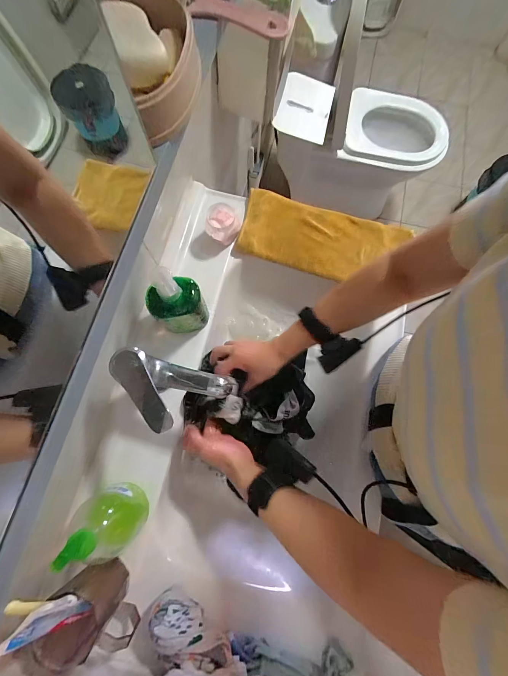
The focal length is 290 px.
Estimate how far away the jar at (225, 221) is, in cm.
55.5
